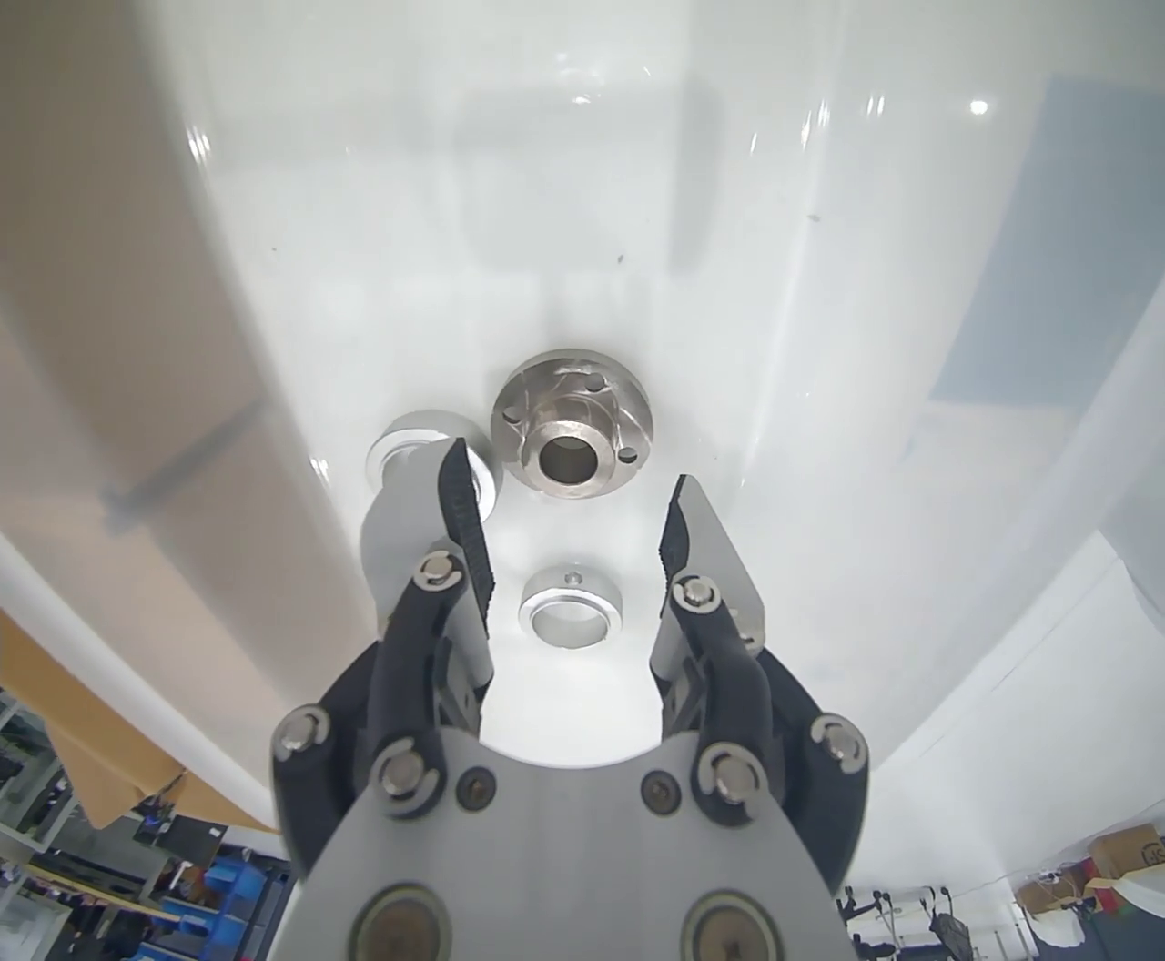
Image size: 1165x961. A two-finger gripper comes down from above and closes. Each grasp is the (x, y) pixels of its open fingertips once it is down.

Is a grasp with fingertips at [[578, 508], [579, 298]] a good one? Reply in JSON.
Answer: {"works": true}

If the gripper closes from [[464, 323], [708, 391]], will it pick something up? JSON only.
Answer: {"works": false, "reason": "slips"}

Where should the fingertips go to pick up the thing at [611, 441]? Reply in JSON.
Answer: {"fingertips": [[572, 281], [582, 517]]}

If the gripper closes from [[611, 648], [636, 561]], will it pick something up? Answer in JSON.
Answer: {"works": false, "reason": "slips"}

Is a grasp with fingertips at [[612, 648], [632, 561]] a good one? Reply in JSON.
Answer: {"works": false, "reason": "slips"}

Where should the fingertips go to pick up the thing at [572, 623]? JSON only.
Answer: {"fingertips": [[499, 595], [644, 608]]}

